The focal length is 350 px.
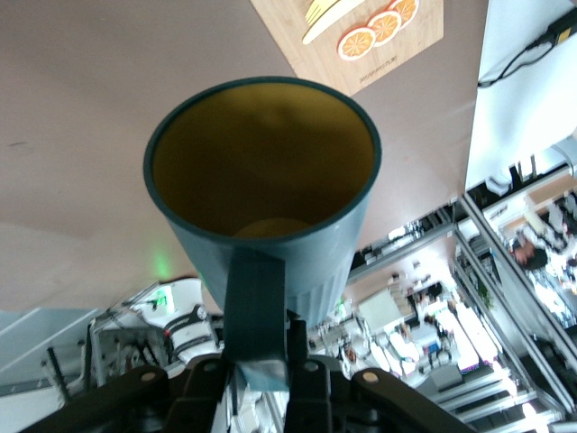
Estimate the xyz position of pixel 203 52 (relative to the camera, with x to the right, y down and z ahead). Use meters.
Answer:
(-0.115, -0.219, 0.454)

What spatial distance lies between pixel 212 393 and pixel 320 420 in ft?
0.103

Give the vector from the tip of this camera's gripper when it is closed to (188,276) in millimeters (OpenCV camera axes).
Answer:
(-309, 112, 924)

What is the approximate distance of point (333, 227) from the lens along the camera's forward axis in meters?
0.101

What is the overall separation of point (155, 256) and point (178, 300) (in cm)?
21.9

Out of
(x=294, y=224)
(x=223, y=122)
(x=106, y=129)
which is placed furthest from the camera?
(x=106, y=129)

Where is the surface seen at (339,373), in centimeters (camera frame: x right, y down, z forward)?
(1.7, 5.4, 12.2)

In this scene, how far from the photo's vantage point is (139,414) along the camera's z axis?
0.103 meters

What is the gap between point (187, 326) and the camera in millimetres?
1014

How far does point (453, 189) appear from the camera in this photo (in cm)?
138.7

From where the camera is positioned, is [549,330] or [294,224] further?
[549,330]

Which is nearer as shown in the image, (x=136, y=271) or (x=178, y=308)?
(x=136, y=271)

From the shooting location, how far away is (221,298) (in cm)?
14.1

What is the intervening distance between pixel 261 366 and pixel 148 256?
0.847 m

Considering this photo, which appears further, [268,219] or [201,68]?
[201,68]

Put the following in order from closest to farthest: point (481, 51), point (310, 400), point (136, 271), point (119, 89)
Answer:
point (310, 400) → point (119, 89) → point (481, 51) → point (136, 271)

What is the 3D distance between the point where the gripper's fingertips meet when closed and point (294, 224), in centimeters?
7.1

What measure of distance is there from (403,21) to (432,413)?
55.7 centimetres

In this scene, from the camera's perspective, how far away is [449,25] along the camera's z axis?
584mm

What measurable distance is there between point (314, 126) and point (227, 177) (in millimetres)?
47

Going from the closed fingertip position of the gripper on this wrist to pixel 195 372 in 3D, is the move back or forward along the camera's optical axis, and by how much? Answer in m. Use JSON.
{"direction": "back", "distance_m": 0.050}

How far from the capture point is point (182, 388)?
112 millimetres

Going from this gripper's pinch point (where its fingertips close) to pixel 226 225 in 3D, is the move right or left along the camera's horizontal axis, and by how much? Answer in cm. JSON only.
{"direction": "left", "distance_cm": 2.3}

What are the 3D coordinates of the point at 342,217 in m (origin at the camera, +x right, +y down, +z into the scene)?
(0.015, -0.001, 0.101)

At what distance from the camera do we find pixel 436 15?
53.6cm

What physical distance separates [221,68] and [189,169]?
1.299 ft

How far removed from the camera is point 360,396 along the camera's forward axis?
0.105 metres
